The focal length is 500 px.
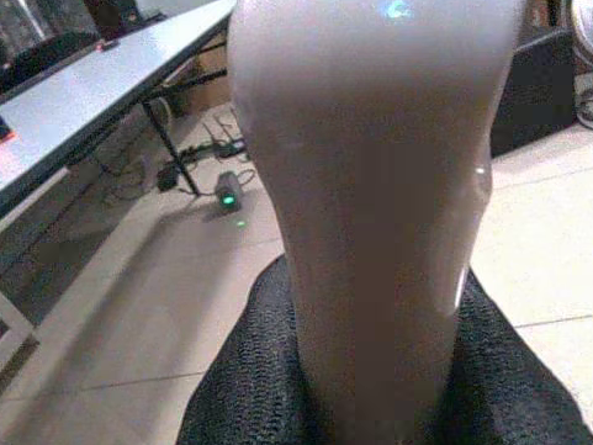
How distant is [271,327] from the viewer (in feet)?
0.22

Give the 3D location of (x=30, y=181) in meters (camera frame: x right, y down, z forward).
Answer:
(-0.314, -0.047, 0.609)

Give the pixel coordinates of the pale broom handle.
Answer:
(371,194)

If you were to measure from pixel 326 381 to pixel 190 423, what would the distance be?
0.02 metres

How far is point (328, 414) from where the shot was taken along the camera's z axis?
0.06 meters

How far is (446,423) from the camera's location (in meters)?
0.06

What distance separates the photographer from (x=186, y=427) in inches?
2.37

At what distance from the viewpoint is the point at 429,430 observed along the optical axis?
2.46 inches

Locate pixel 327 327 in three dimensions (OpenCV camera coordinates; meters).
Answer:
(0.003, 0.012, 0.056)

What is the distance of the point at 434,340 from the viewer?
5.6 cm

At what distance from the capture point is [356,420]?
60 millimetres

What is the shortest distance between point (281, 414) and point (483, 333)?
2.8cm

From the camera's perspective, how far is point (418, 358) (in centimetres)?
5.5

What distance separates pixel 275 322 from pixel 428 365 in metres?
0.02
